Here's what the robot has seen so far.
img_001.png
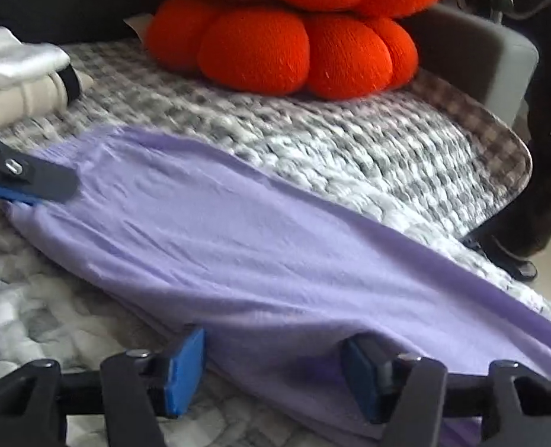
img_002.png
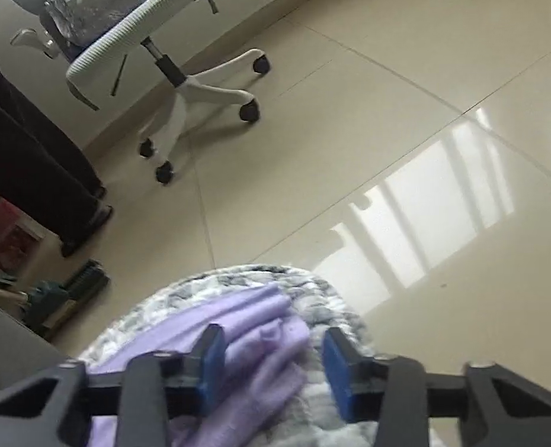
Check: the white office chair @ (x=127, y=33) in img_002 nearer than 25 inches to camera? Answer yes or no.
No.
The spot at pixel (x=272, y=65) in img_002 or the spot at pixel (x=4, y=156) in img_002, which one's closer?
The spot at pixel (x=4, y=156) in img_002.
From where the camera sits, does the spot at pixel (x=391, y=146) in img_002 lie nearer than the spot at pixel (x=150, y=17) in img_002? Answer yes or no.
Yes.
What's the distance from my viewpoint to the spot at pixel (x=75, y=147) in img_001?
11.3 inches.
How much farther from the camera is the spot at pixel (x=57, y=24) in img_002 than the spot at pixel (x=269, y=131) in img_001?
28.2 inches.
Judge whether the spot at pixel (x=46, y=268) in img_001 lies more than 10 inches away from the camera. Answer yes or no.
No.
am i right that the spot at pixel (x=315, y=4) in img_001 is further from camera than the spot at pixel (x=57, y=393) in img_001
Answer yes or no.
Yes.
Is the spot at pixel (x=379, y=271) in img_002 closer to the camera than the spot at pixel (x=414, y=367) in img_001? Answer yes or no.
No.
